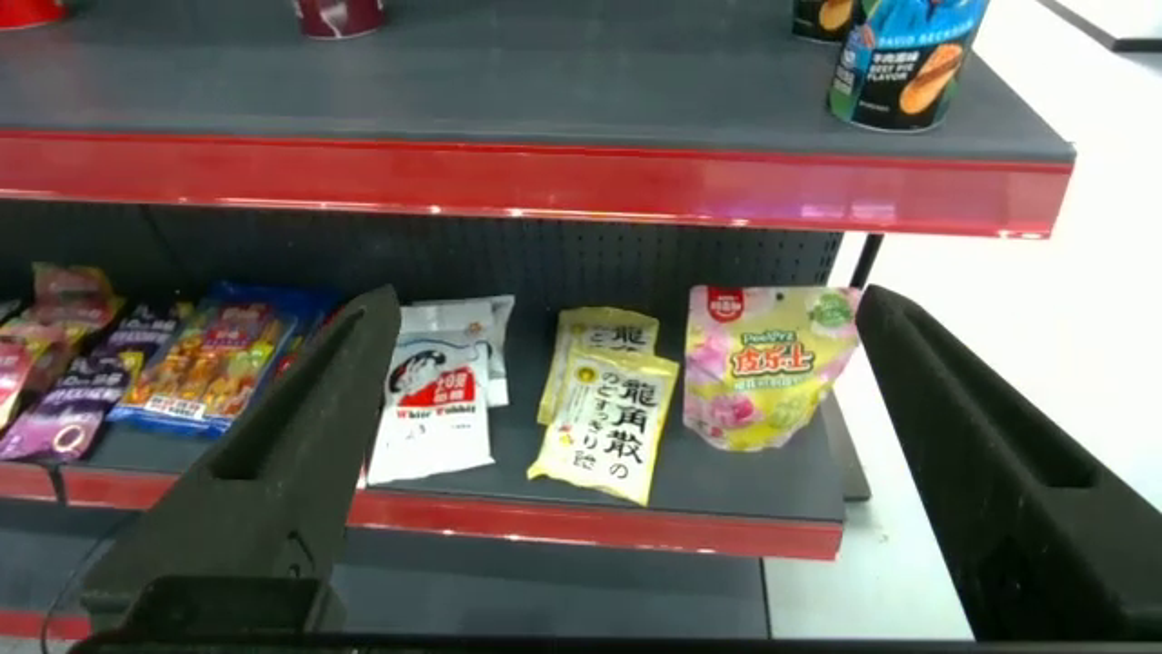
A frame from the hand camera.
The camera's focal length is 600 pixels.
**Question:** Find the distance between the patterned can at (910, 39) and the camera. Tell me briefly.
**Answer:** I'd say 304 mm.

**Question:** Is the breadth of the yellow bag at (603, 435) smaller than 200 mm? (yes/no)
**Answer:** yes

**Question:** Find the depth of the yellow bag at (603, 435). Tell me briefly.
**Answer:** Depth: 679 mm.

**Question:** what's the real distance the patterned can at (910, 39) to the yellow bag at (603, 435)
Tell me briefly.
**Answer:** Estimated: 482 mm.

